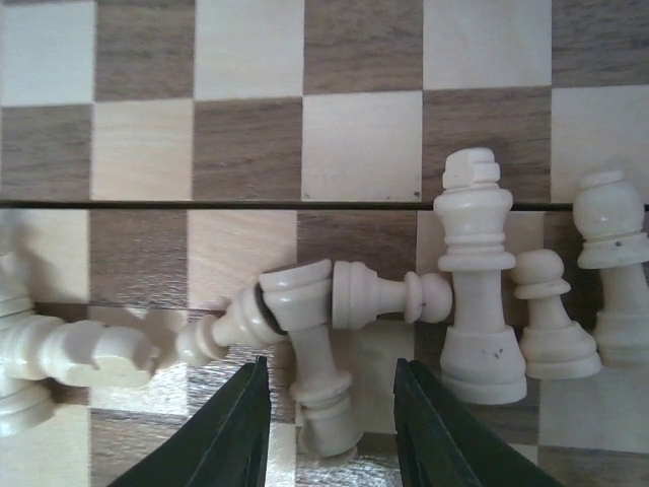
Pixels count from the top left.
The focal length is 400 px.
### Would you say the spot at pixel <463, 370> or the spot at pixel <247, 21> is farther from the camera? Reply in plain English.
The spot at pixel <247, 21> is the farther one.

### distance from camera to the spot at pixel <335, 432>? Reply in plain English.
Approximately 9.6 centimetres.

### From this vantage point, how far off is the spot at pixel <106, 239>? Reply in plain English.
That's 11.2 centimetres.

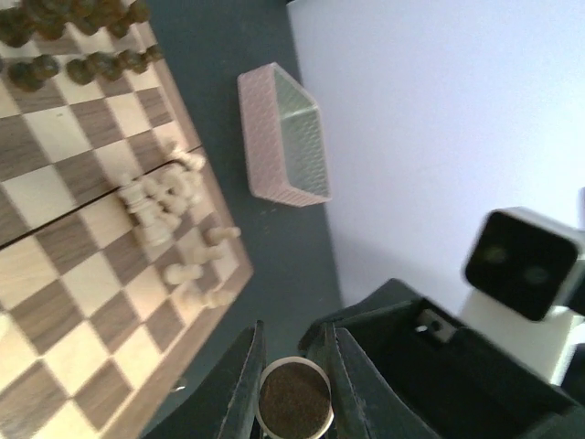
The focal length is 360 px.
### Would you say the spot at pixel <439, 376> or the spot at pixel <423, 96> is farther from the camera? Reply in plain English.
The spot at pixel <423, 96> is the farther one.

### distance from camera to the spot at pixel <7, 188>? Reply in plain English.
Approximately 18.4 centimetres.

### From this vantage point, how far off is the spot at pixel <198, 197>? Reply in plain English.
That's 29.7 centimetres.

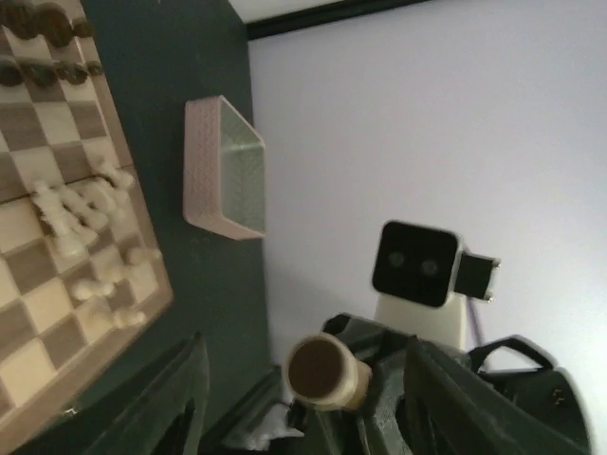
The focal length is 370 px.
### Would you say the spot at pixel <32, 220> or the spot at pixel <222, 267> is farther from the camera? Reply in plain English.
The spot at pixel <222, 267> is the farther one.

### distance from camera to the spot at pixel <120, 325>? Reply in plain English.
Approximately 28.4 centimetres.

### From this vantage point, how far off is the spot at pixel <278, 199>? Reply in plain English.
That's 79.5 centimetres.

